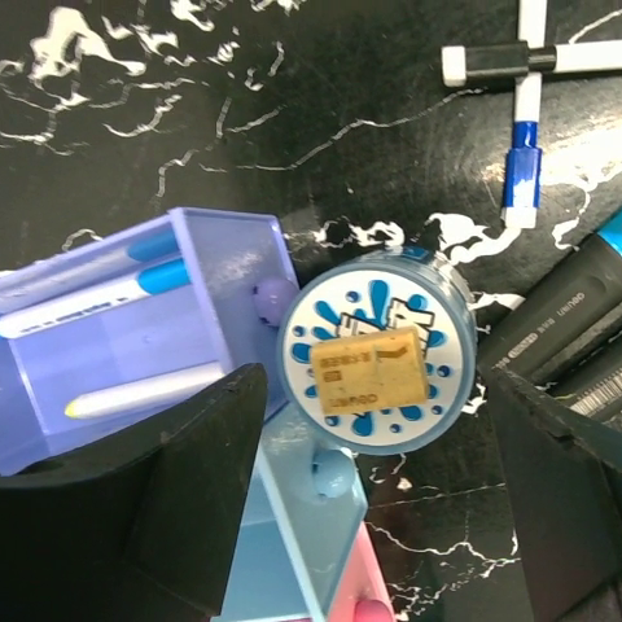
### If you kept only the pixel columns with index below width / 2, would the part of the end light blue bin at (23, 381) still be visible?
yes

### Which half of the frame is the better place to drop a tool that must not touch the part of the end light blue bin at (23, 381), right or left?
right

